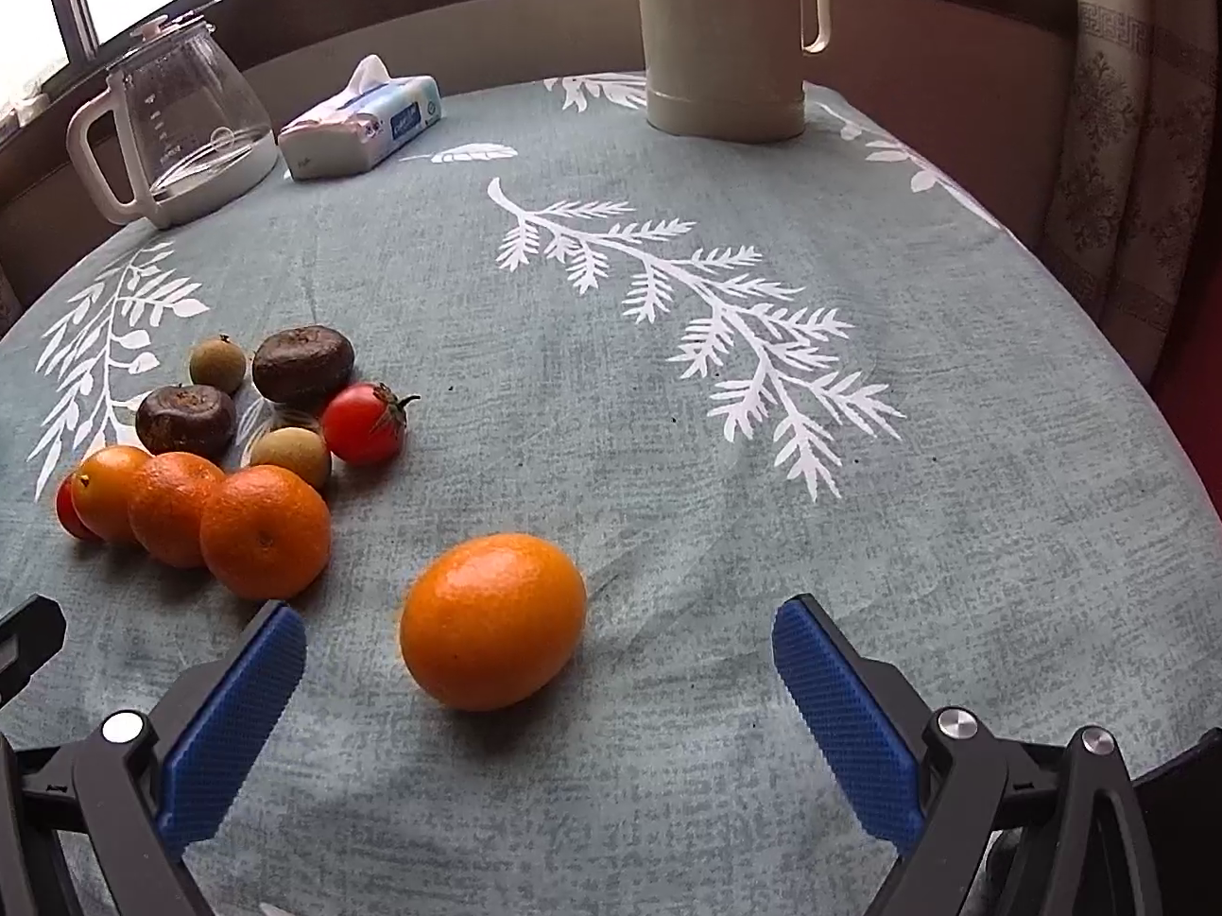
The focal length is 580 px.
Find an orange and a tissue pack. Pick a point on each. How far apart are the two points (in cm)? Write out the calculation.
Orange: at (492, 621), depth ≈ 11.4 cm
Tissue pack: at (361, 126), depth ≈ 39.4 cm
Difference across the image ≈ 30.8 cm
Depth difference = 39.4 - 11.4 = 28.0 cm
Straight-line distance = √(difference across the image² + depth difference²) = √(30.8² + 28.0²) = 41.6 cm
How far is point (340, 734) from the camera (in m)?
0.13
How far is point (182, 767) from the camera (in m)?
0.06
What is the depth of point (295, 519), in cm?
15.0
